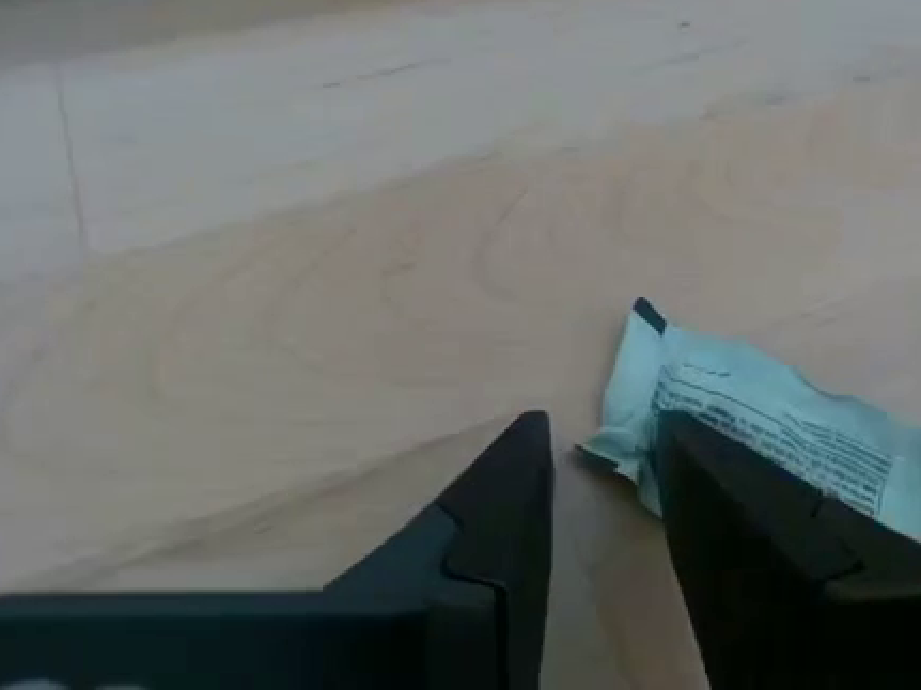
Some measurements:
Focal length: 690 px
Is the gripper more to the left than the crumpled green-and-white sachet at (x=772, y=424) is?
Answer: Yep
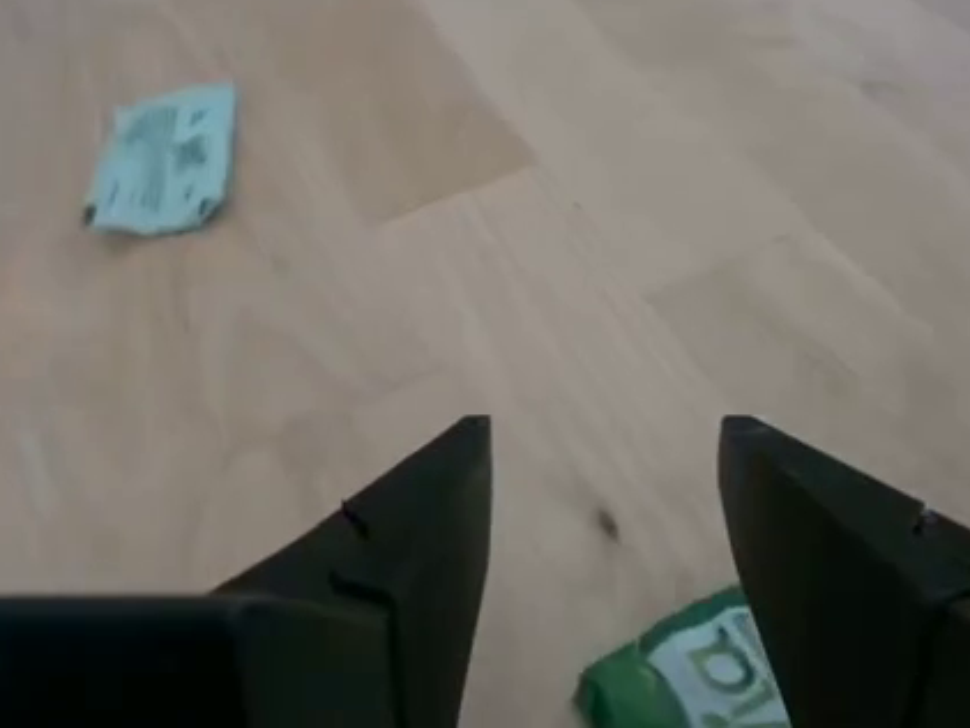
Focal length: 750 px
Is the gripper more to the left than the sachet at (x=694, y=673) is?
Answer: Yep
